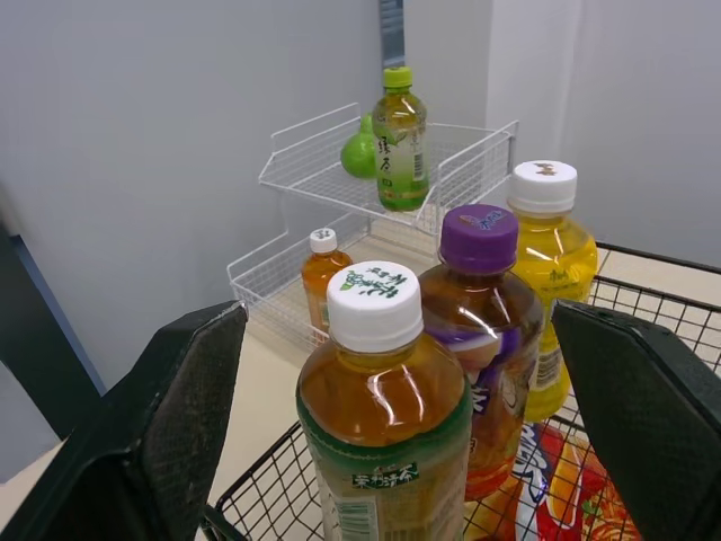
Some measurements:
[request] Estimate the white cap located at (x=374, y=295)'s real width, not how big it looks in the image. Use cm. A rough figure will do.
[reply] Around 3 centimetres.
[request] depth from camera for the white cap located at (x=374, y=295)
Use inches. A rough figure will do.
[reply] Around 5 inches.
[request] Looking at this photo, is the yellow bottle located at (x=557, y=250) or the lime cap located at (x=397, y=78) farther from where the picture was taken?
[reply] The lime cap.
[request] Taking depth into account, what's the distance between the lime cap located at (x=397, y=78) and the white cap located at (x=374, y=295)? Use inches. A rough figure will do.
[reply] Around 15 inches.
